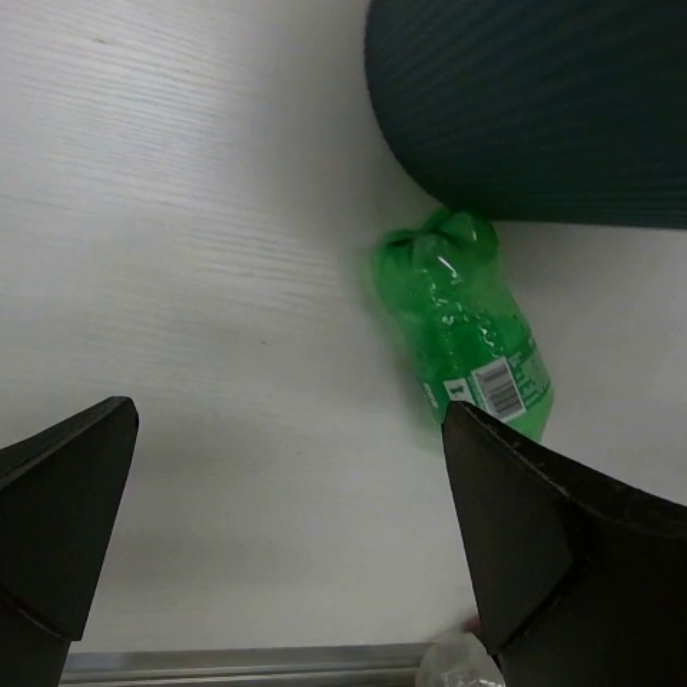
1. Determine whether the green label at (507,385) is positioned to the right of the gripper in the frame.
yep
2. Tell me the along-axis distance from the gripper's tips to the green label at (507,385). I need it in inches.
Something like 2.7 in.
